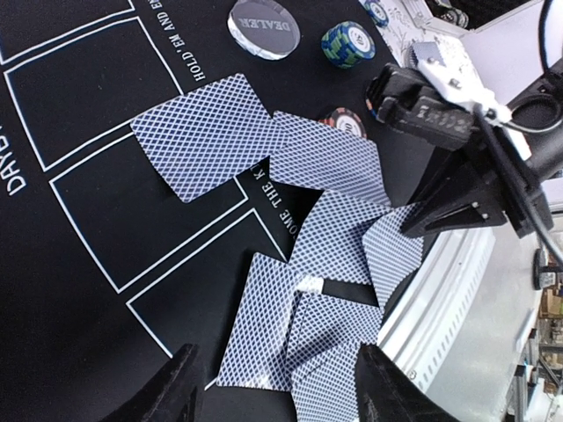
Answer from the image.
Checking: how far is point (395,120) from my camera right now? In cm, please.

Around 12.1 centimeters.

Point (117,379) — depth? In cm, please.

Around 12.9 centimeters.

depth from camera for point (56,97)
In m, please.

Around 0.130 meters.

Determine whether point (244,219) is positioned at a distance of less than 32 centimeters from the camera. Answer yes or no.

Yes.

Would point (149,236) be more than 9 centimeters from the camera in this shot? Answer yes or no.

Yes.

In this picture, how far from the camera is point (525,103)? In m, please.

Around 0.134 meters.

